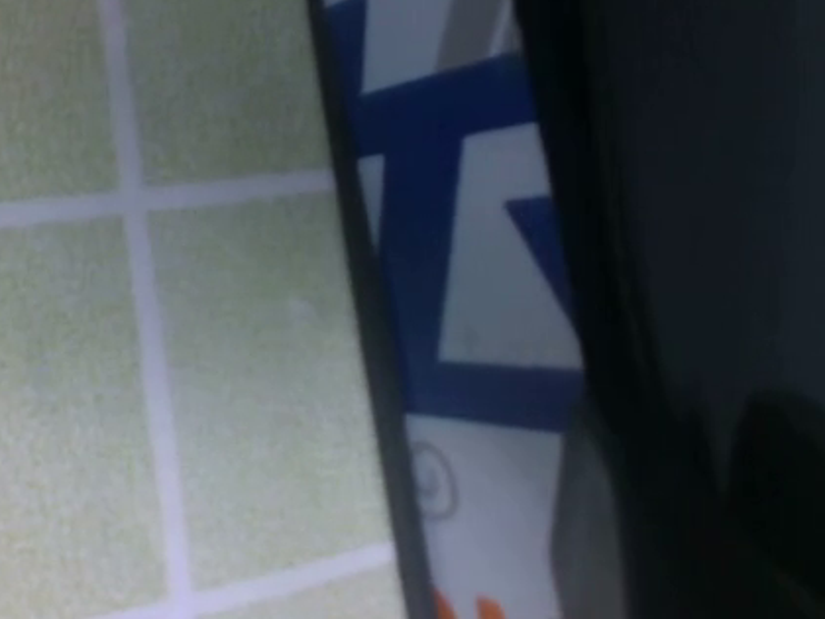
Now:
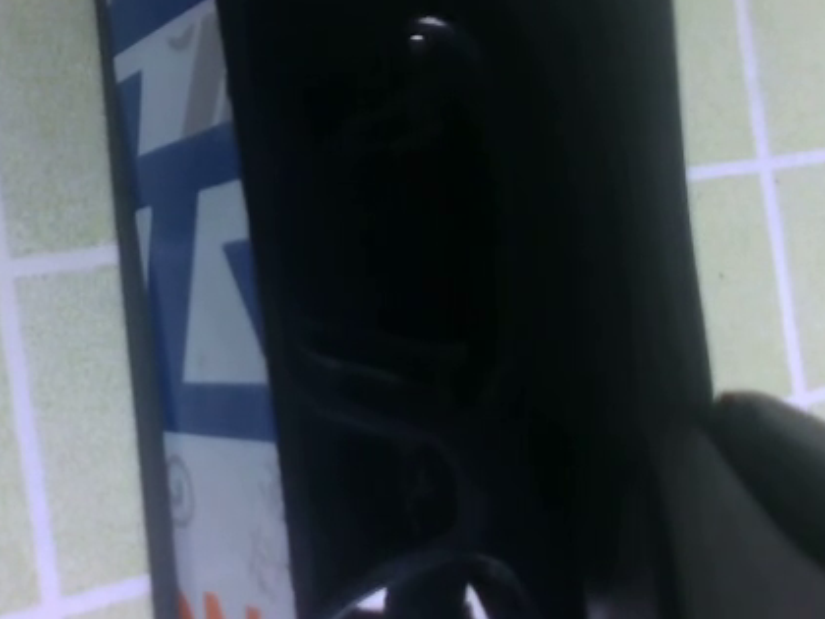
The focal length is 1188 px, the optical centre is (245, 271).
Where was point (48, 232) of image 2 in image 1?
[187, 157]
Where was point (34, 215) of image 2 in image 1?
[172, 135]
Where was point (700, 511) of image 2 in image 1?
on the gripper
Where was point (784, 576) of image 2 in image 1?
on the gripper
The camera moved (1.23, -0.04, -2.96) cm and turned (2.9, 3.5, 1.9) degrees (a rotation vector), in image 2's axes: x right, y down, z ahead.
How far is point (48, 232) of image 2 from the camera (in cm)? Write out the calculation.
In image 1: (187, 157)
Lens distortion: small
Corrected for the turn = (187, 157) rotated by (-2.9, -3.5, -1.9) degrees = (112, 220)
Parallax in x = 112 - 48 = 64 px
Pixels from centre = 112 - 245 = -133 px
Depth = (focal length * move right - pixels from centre * move ahead) / parallax = (1188 * 1.23 - (-133) * (-2.96)) / 64 = (1461.24 - 393.68) / 64 = 1067.56 / 64 = 16.7 cm
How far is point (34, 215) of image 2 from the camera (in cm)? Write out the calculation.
In image 1: (172, 135)
Lens distortion: small
Corrected for the turn = (172, 135) rotated by (-2.9, -3.5, -1.9) degrees = (96, 199)
Parallax in x = 96 - 34 = 62 px
Pixels from centre = 96 - 245 = -149 px
Depth = (focal length * move right - pixels from centre * move ahead) / parallax = (1188 * 1.23 - (-149) * (-2.96)) / 62 = (1461.24 - 441.04) / 62 = 1020.2 / 62 = 16.5 cm
